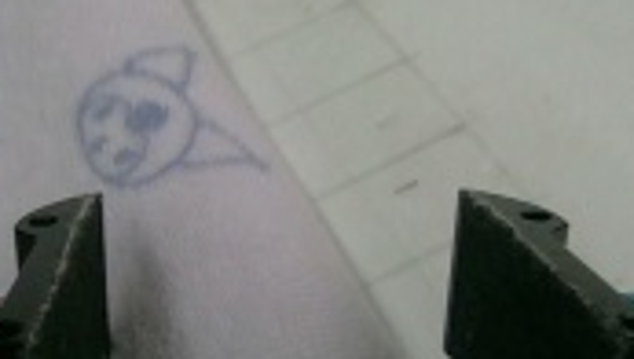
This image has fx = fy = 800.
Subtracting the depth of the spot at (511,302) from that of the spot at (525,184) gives 2.2 in.
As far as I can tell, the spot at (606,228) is 5.5 in from the camera.
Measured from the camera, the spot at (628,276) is 5.3 in away.
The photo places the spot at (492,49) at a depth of 6.4 in.
